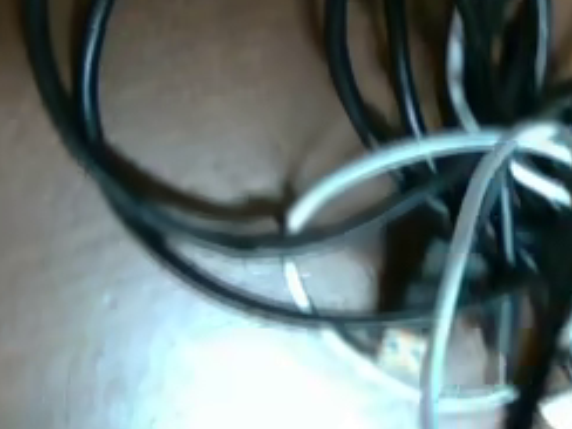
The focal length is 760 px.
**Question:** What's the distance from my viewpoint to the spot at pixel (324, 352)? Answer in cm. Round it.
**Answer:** The depth is 19 cm.

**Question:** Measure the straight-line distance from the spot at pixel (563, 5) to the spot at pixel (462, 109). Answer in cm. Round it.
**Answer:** Somewhere around 4 cm.

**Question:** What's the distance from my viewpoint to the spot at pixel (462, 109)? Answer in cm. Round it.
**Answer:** 17 cm or so.

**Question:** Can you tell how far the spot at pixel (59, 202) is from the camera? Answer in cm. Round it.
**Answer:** Close to 17 cm.

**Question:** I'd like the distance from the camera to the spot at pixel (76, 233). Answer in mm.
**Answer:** That's 174 mm.

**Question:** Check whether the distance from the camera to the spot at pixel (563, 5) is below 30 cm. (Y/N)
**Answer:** Y

